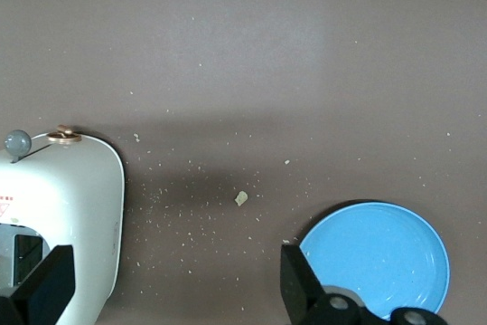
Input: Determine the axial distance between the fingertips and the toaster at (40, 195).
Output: roughly 13.1 centimeters
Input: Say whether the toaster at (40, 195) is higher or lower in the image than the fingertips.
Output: higher
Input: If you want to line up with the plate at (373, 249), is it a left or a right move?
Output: right
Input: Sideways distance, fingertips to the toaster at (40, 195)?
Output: left 12.6 centimeters
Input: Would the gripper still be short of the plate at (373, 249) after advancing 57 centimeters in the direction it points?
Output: no
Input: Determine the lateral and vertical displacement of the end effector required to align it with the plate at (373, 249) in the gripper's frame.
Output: right 23.6 centimeters and down 13.2 centimeters
